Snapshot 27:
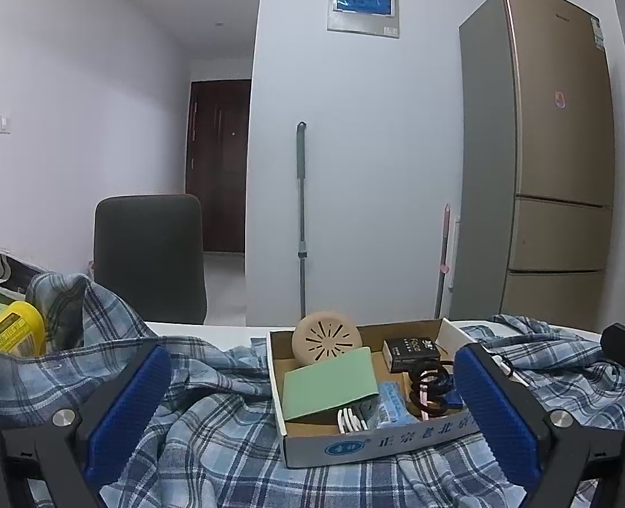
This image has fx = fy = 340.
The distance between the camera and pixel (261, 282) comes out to 5ft.
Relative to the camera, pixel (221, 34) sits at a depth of 10ft.
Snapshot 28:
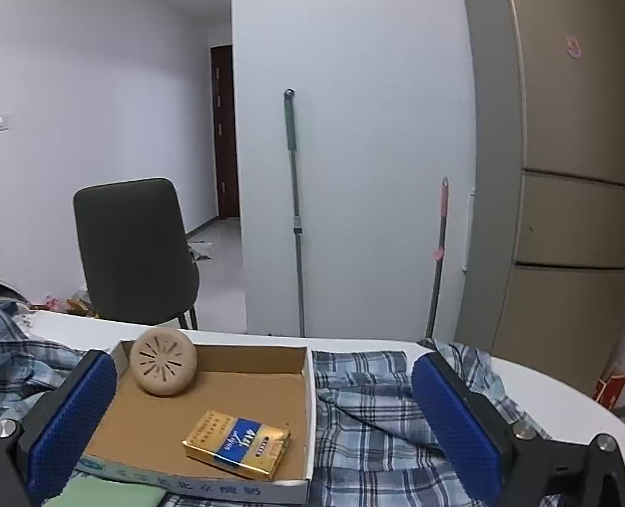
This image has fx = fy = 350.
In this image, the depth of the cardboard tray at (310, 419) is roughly 1ft.
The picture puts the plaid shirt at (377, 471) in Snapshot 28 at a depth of 1ft.
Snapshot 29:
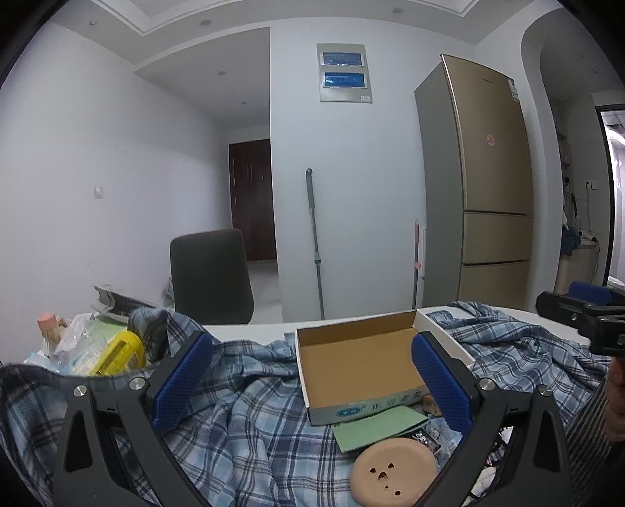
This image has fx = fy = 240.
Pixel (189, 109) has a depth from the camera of 8ft.
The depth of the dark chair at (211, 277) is 3ft.
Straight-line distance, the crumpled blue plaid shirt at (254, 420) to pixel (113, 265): 6ft.
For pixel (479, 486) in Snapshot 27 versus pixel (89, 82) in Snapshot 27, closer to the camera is pixel (479, 486) in Snapshot 27.
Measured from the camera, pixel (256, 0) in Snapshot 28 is 4ft away.
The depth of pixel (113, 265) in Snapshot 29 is 4ft.
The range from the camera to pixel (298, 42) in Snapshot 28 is 4ft.
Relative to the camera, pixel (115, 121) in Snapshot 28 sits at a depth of 7ft.
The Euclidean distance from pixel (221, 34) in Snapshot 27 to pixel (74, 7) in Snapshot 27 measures 6ft.
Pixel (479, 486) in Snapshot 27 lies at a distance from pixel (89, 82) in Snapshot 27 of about 9ft.
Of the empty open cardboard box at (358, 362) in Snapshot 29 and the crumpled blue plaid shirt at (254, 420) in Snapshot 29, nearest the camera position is the crumpled blue plaid shirt.
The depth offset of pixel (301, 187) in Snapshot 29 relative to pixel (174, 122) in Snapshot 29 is -2ft.
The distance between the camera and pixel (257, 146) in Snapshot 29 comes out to 12ft.
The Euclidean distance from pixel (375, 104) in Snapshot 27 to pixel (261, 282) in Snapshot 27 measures 3ft.
